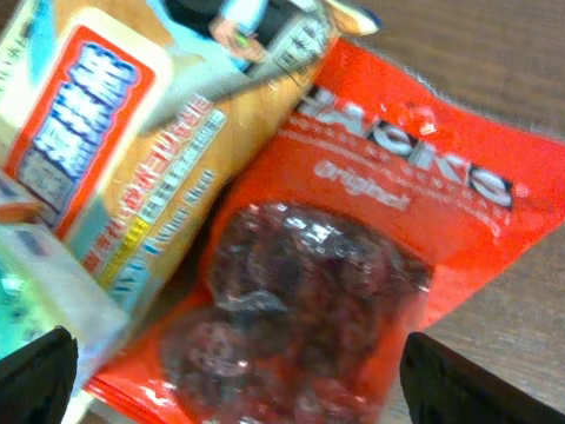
Q: Where's the packet at pixel (398,194) relative to the claw, left or right?
Options: left | right
A: right
Q: What's the camera's distance to the packet at pixel (398,194)?
Options: 220 millimetres | 118 millimetres
A: 118 millimetres
